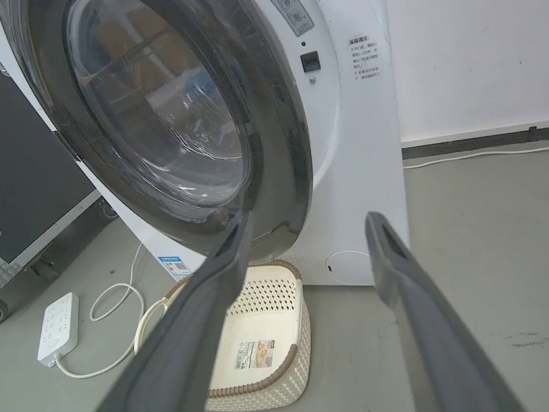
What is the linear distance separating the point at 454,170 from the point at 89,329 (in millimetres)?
1187

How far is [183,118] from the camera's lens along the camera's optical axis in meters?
0.486

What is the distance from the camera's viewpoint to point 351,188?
1.429ft

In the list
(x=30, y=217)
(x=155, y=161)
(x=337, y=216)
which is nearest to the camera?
(x=337, y=216)

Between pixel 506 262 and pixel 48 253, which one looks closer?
pixel 506 262

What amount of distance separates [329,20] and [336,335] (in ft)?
1.782

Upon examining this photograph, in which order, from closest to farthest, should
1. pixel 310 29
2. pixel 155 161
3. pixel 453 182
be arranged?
pixel 310 29 < pixel 155 161 < pixel 453 182

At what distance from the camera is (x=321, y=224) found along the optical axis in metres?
0.501

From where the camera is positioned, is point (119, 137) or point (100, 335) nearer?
point (119, 137)

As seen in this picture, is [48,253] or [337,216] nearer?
[337,216]

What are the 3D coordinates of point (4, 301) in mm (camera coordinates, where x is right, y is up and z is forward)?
(-984, -347, 1064)

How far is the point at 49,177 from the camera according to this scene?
1108mm

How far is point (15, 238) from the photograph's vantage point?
0.987 m

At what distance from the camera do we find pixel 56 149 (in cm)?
113.4

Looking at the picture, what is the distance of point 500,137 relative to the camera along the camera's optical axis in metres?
0.793

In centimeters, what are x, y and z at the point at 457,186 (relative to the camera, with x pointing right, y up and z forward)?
(52.7, 5.6, 76.0)

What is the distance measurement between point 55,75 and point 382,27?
1.532ft

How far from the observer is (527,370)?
1.302 ft

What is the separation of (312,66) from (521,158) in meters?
0.781

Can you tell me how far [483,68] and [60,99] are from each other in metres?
0.970

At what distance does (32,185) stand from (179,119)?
90.4cm

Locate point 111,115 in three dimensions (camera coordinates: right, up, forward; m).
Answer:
(-0.276, 0.154, 0.496)

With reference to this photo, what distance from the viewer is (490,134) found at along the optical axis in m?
0.795
